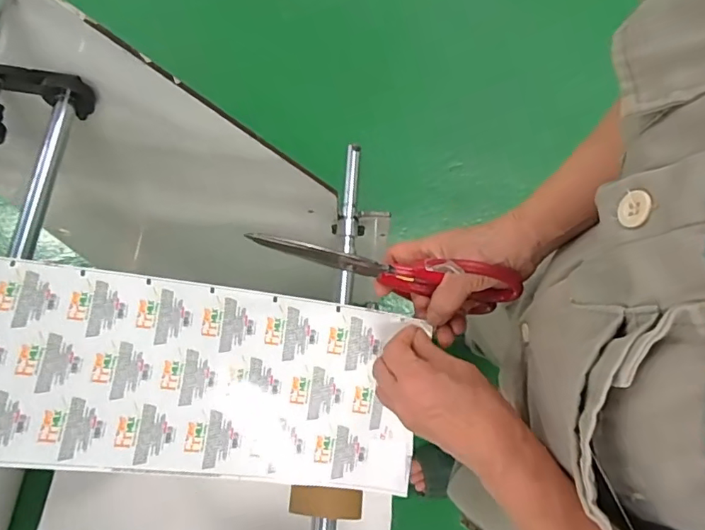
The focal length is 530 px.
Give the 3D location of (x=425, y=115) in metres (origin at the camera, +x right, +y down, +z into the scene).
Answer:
(0.254, -0.522, 1.870)

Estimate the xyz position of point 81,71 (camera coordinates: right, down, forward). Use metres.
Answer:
(-0.278, -0.198, 0.547)

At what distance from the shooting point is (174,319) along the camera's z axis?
1.596 ft

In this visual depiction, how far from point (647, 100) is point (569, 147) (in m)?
1.865

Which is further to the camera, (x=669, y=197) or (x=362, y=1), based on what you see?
(x=362, y=1)

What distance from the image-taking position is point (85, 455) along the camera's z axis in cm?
44.9

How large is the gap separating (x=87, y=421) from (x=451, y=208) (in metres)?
1.067

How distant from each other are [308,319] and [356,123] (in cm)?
144.1

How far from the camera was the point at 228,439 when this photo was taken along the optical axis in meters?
0.483

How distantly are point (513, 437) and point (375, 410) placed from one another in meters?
0.149

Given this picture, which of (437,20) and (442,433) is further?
(437,20)

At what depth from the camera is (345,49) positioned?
1.677m

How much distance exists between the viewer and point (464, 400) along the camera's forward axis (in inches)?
15.05

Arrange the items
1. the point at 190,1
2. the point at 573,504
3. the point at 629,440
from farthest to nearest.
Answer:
the point at 190,1
the point at 573,504
the point at 629,440

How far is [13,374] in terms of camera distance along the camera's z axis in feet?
1.463

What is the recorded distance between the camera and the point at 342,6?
1.597 metres

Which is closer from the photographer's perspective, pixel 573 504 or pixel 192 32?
pixel 573 504

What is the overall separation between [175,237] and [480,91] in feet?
4.155

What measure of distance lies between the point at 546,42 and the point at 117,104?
63.41 inches

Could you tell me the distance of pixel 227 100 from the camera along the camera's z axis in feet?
5.871

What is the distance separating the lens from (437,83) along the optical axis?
6.019ft

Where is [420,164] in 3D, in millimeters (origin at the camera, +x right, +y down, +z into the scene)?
(246, -363, 1921)

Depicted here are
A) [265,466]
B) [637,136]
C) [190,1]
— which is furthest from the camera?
[190,1]
